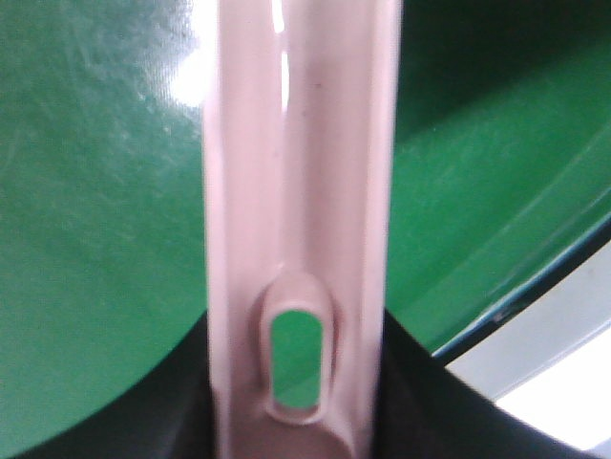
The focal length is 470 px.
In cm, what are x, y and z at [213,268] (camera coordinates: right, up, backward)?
(-1.5, -1.2, -9.1)

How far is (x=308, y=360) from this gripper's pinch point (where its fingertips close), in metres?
0.12

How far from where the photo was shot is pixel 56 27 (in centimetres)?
17.6

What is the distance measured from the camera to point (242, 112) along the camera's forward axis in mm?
103

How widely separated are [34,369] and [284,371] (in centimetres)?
18.2

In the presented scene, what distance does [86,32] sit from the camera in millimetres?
175

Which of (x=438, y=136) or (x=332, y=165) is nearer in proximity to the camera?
(x=332, y=165)

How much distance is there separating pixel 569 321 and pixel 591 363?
0.02 m

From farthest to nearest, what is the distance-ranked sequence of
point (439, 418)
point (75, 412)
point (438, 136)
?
1. point (75, 412)
2. point (438, 136)
3. point (439, 418)

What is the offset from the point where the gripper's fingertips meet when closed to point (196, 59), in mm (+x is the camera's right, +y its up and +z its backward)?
(-36, 85, -56)

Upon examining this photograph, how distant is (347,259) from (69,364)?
0.27 meters

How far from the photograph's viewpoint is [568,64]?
0.16 metres

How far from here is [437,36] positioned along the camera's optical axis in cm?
16.1

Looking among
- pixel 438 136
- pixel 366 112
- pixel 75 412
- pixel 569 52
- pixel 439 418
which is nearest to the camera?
pixel 439 418

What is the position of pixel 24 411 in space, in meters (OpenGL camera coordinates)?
(-0.195, -0.147, -0.345)

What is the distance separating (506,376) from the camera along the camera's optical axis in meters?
0.21

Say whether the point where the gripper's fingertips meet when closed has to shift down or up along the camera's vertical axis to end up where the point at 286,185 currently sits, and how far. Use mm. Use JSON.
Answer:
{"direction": "up", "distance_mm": 35}

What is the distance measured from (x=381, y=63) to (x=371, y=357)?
0.06m

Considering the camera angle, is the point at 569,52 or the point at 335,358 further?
the point at 569,52

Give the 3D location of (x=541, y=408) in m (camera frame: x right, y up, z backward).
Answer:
(0.107, -0.086, -0.205)

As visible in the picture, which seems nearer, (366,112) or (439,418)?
(439,418)

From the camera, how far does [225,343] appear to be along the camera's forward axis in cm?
8.6

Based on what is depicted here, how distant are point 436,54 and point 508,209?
74 mm

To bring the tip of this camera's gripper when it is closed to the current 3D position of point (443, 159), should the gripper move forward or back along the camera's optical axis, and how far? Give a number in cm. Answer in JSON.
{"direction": "forward", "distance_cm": 6.6}

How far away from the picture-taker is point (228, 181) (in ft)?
0.33

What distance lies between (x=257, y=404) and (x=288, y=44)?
74 mm

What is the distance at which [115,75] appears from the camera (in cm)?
18.4
